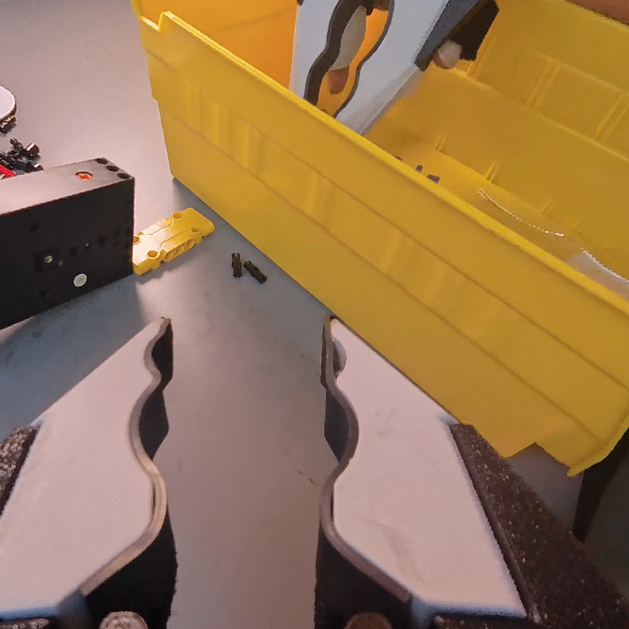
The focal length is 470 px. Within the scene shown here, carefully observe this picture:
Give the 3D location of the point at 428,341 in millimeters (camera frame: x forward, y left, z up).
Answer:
(218, -49, -15)

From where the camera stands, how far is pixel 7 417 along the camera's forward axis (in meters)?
0.19

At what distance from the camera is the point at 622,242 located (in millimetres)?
334

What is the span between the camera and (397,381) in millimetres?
110

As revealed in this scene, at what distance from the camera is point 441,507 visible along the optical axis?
0.08 metres

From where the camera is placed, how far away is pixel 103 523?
66 mm

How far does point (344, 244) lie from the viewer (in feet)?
0.73

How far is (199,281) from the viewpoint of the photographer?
264 millimetres

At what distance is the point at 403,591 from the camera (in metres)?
0.06

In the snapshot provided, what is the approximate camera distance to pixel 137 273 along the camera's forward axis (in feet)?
0.84

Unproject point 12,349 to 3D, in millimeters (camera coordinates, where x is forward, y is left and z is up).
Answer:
(212, 148, -18)

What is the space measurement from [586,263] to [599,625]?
0.943 ft

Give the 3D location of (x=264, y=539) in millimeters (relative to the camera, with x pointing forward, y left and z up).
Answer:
(177, 21, -92)
